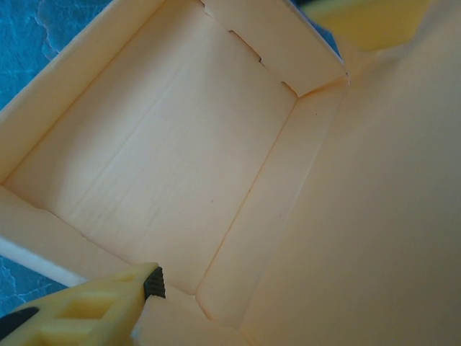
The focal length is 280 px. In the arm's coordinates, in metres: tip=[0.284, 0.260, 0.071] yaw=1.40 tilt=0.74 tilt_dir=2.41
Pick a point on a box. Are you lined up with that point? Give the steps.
Box: at (197, 140)
Where the gripper would land if lowered straight down: (184, 254)
Error right in the image: about 0.006 m
Error up in the image: about 0.062 m
Image right, in the arm's axes = (cos(yaw), sin(yaw)) = (cos(1.40), sin(1.40)) = (0.170, 0.985)
Image up, in the arm's axes = (-sin(yaw), cos(yaw)) = (-0.985, 0.170)
Move = error right * image right + error up * image up = 0.006 * (0.170, 0.985) + 0.062 * (-0.985, 0.170) = (-0.060, 0.016) m
Target = tip + move = (0.284, 0.260) + (-0.060, 0.016) = (0.224, 0.276) m
Distance to move = sqrt((-0.060)^2 + 0.016^2) = 0.062 m
Lined up (within 0.02 m)? 0.062 >= 0.02, so no
